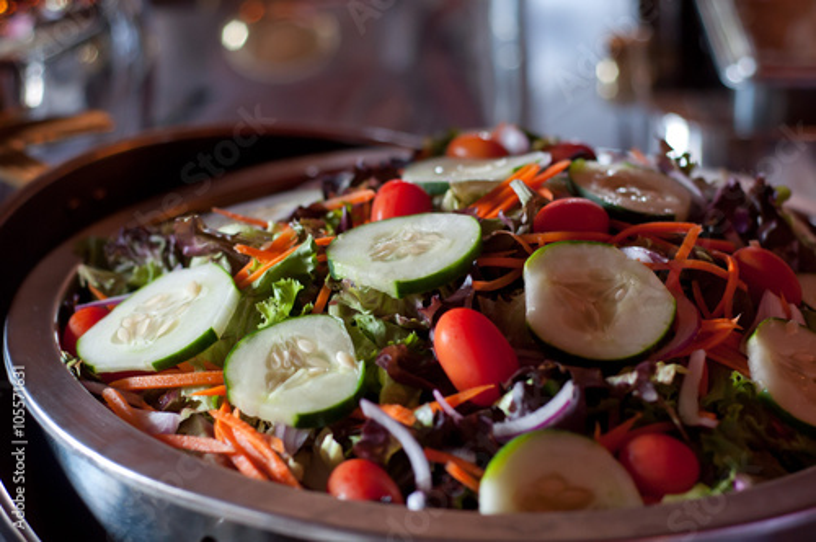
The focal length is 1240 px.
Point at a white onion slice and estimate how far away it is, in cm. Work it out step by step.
Location: (407, 446)
Edges: (364, 399), (430, 492)
Size in the image = √((430 - 364)² + (492 - 399)²) = 114 px
True size ≈ 3.0 cm
Distance from the camera = focal length × true size / size in the image = 1240 × 3.0 / 114 = 32.6 cm
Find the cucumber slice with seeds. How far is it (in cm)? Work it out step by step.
Location: (162, 322)
Edges: (85, 361), (234, 286)
Size in the image = √((234 - 85)² + (361 - 286)²) = 167 px
True size ≈ 5.3 cm
Distance from the camera = focal length × true size / size in the image = 1240 × 5.3 / 167 = 39.4 cm
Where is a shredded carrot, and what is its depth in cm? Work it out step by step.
Location: (168, 381)
Edges: (110, 384), (222, 376)
Size in the image = √((222 - 110)² + (384 - 376)²) = 112 px
True size ≈ 3.4 cm
Distance from the camera = focal length × true size / size in the image = 1240 × 3.4 / 112 = 37.6 cm
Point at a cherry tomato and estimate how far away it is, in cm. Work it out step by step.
Location: (474, 351)
Edges: (446, 312), (498, 397)
Size in the image = √((498 - 446)² + (397 - 312)²) = 100 px
True size ≈ 2.8 cm
Distance from the camera = focal length × true size / size in the image = 1240 × 2.8 / 100 = 34.7 cm
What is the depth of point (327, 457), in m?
0.347
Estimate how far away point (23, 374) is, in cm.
37.8
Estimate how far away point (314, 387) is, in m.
0.355
